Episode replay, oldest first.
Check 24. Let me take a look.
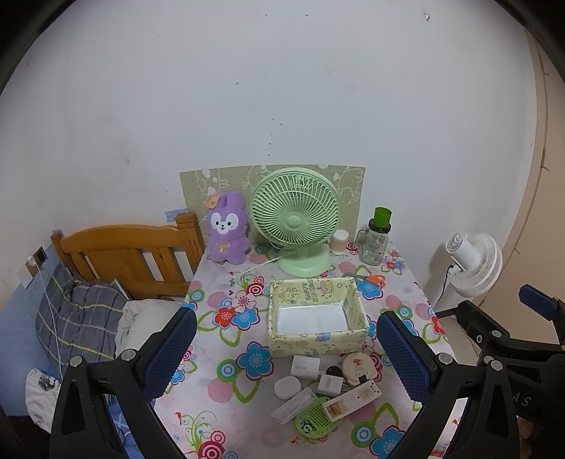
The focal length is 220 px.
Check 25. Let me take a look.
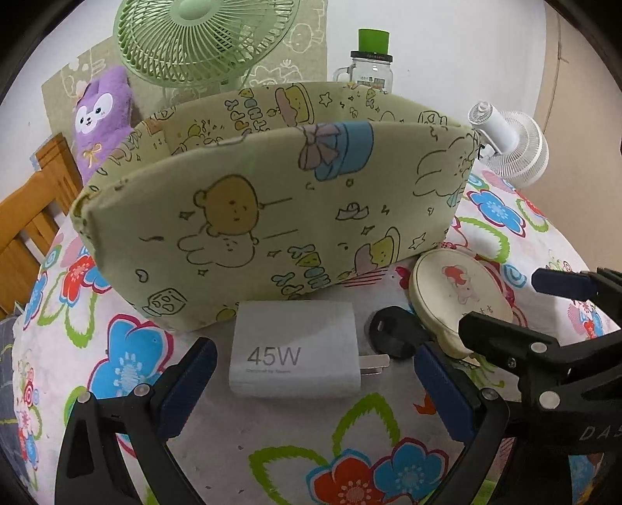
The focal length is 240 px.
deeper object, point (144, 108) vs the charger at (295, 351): Point (144, 108).
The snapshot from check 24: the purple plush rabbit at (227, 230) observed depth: 63.8 centimeters.
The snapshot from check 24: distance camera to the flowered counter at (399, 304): 53.6 centimeters.
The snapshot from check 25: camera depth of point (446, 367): 8.1 centimeters.
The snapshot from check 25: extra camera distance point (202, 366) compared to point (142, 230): 2.8 centimeters.
